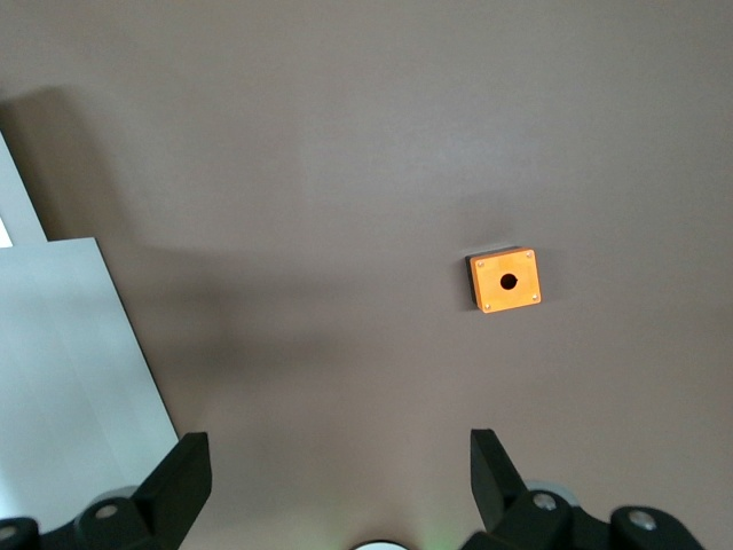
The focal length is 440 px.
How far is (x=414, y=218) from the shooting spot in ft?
2.031

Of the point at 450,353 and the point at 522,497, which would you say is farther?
the point at 450,353

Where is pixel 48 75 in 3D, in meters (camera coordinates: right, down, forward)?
(-0.430, -0.271, 0.589)

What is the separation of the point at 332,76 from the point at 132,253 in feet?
1.229

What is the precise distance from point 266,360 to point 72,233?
328 millimetres

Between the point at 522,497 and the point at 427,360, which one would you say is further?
the point at 427,360

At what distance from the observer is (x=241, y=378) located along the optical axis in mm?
660

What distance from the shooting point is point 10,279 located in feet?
1.490

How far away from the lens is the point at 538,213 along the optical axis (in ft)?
2.023

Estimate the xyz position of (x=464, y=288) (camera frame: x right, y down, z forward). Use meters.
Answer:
(0.136, 0.016, 0.635)

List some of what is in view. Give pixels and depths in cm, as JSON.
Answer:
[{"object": "orange cube", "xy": [505, 281], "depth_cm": 58.1}]

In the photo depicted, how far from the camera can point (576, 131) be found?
1.960 ft

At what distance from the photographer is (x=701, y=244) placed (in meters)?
0.622

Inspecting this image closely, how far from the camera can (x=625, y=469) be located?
0.681 m

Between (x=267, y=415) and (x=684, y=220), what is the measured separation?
665mm

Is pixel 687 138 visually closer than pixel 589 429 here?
Yes

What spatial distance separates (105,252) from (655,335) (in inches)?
31.71

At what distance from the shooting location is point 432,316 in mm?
642
